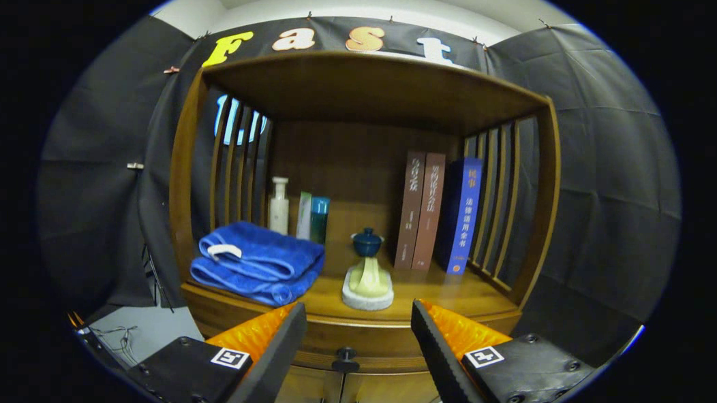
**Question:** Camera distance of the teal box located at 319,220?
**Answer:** 18.3 inches

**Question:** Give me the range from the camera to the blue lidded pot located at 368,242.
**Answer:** 18.3 inches

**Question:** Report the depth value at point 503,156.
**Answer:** 14.6 inches

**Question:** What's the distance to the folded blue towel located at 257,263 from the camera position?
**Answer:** 11.0 inches

